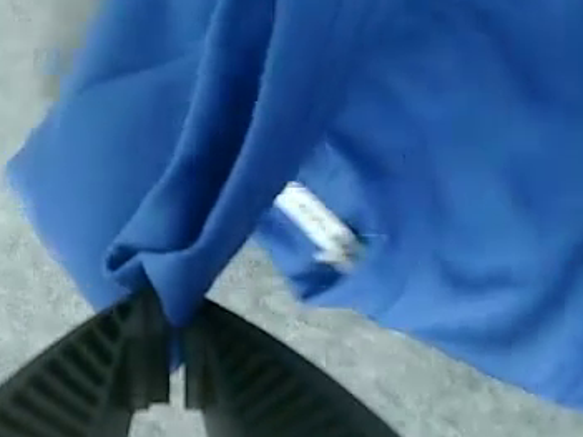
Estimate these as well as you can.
Q: For this image, determine the depth of the blue shirt @ (485, 115). Answer in meters.
A: 0.213
Q: Between pixel (436, 294) and the blue shirt @ (485, 115), how far is it, in meters?
A: 0.052
Q: need distance pixel (339, 225) to pixel (411, 14)
Answer in meters.
A: 0.062
Q: How far does pixel (577, 150) sit from pixel (401, 278), in meters?
A: 0.059
Q: Please estimate how far pixel (329, 158) lies from pixel (563, 44). Answer in meters.
A: 0.069
Q: Pixel (436, 294): less than 0.1 m from camera? True or false?
A: false
Q: Tell me the distance from the viewpoint to pixel (401, 278). Answer in meters.
A: 0.220
Q: I want to know how far pixel (563, 44) is from the camera. Answer in meters.
A: 0.208
